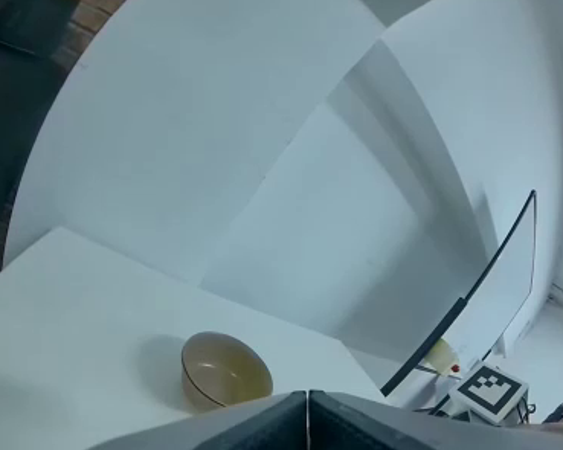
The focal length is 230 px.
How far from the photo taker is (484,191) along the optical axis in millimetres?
775

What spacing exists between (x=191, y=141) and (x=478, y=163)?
0.945 meters

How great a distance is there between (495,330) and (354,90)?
1713 mm

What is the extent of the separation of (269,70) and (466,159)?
714 millimetres

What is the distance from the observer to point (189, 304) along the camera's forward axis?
1.327ft

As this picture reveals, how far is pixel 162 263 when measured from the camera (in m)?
0.441

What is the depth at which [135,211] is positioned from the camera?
0.402m

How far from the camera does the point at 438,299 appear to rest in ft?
3.722

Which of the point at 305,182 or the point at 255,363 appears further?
the point at 305,182

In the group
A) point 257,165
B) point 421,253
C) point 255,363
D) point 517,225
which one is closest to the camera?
point 255,363

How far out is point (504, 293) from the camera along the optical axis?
2.899ft

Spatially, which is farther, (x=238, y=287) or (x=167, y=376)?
(x=238, y=287)

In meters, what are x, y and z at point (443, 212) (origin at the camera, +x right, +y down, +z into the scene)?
(0.731, -0.087, 0.925)

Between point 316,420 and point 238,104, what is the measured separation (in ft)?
1.514

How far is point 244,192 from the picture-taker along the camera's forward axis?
0.457 meters

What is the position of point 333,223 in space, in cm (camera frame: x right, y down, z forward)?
(17.2, -0.8, 76.2)

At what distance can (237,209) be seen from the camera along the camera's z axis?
46.2 centimetres

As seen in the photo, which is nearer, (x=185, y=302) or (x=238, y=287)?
(x=185, y=302)

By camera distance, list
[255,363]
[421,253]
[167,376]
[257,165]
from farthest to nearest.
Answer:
[421,253], [257,165], [255,363], [167,376]

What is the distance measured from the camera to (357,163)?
72.8 centimetres

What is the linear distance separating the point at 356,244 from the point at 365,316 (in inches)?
15.28

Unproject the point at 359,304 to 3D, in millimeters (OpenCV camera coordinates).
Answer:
(338, 337, 918)
